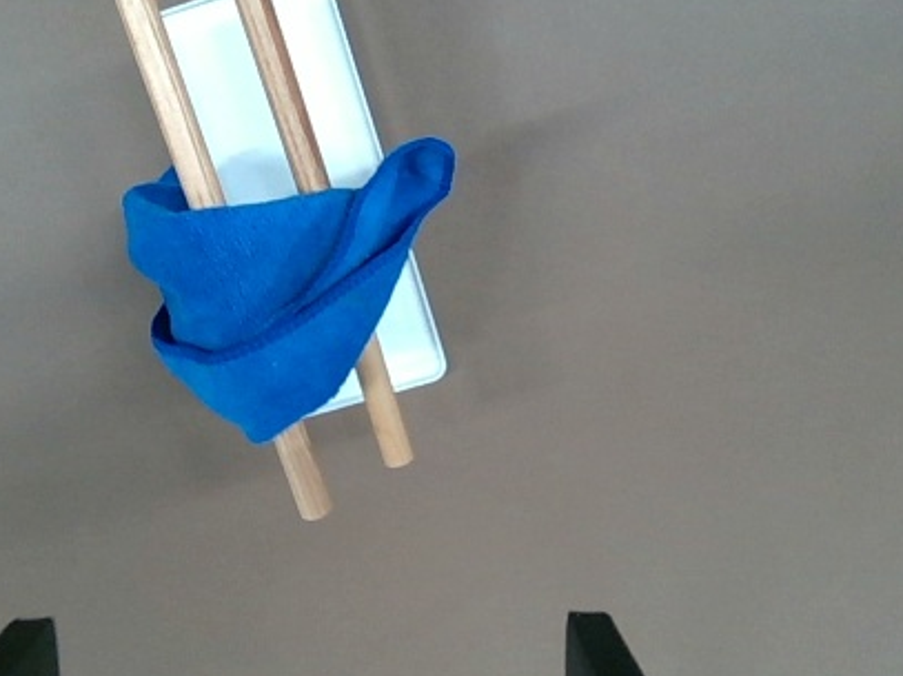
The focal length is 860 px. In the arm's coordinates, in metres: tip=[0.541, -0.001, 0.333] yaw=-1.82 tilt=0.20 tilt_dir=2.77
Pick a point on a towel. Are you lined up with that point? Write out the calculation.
Towel: pixel (278, 287)
Where the gripper would land: (357, 316)
Error right in the picture: about -0.033 m
Error up in the picture: about 0.013 m
Picture right, in the arm's axes = (cos(yaw), sin(yaw)) = (cos(-1.82), sin(-1.82)) = (-0.247, -0.969)
Picture up, in the arm's axes = (-sin(yaw), cos(yaw)) = (0.969, -0.247)
Move = error right * picture right + error up * picture up = -0.033 * (-0.247, -0.969) + 0.013 * (0.969, -0.247) = (0.021, 0.029) m
New position = tip + move = (0.541, -0.001) + (0.021, 0.029) = (0.562, 0.028) m
Length of the move = sqrt(0.021^2 + 0.029^2) = 0.036 m
Lined up (within 0.02 m)? 0.036 >= 0.02, so no
